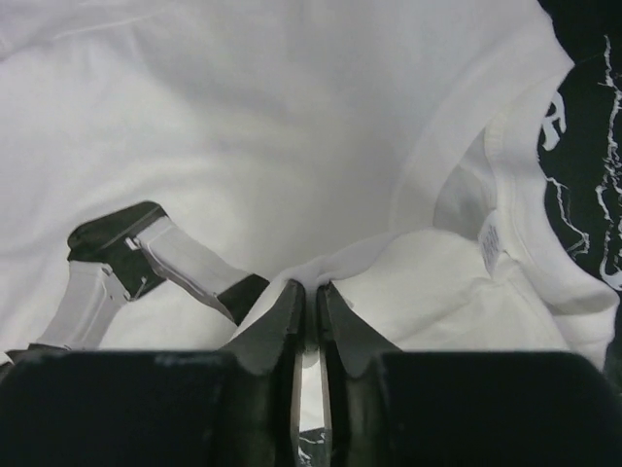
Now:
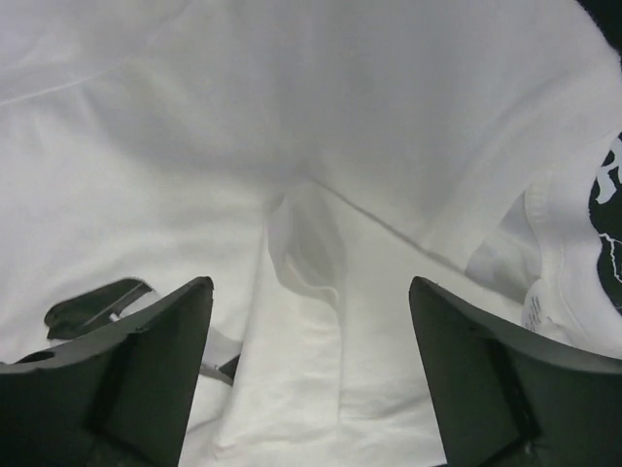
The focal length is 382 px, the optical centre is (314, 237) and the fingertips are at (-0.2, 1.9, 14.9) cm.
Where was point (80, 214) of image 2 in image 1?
[113, 139]
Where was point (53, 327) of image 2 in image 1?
[74, 248]
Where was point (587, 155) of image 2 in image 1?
[532, 103]
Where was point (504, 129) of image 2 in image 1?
[467, 78]
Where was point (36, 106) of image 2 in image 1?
[92, 36]
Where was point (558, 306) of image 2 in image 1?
[513, 239]
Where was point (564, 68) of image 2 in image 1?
[511, 25]
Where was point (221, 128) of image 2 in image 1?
[240, 69]
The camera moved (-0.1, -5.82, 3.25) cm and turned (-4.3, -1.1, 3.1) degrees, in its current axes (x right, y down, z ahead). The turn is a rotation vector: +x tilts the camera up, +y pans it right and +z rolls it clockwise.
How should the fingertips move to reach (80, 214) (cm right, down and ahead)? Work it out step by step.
Match in image 1: (113, 139)
Lens distortion: small
Corrected for the turn = (113, 139) rotated by (4.3, 1.1, -3.1) degrees = (112, 120)
Parallax in y = 120 - 214 = -94 px
Pixels from centre = 120 - 237 = -117 px
Depth = (focal length * move down - pixels from centre * move ahead) / parallax = (382 * (-5.82) - (-117) * 3.25) / (-94) = (-2223.24 - (-380.25)) / (-94) = -1842.99 / (-94) = 19.6 cm
Right of the camera ≈ -12.2 cm
Down from the camera ≈ -1.2 cm
Offset = (right, down, depth) - fingertips = (-12.2, -1.2, 19.6) - (-0.2, 1.9, 14.9) = (-12.0, -3.1, 4.7) cm
Is that point where the fingertips would close? no
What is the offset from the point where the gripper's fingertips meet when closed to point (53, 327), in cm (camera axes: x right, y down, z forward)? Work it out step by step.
Match in image 1: (74, 248)
Lens distortion: small
Corrected for the turn = (74, 248) rotated by (4.3, 1.1, -3.1) degrees = (84, 232)
Parallax in y = 232 - 327 = -95 px
Pixels from centre = 232 - 237 = -5 px
Depth = (focal length * move down - pixels from centre * move ahead) / parallax = (382 * (-5.82) - (-5) * 3.25) / (-95) = (-2223.24 - (-16.25)) / (-95) = -2206.99 / (-95) = 23.2 cm
Right of the camera ≈ -16.1 cm
Down from the camera ≈ 5.5 cm
Offset = (right, down, depth) - fingertips = (-16.1, 5.5, 23.2) - (-0.2, 1.9, 14.9) = (-15.9, 3.6, 8.3) cm
Is that point where the fingertips would close? no
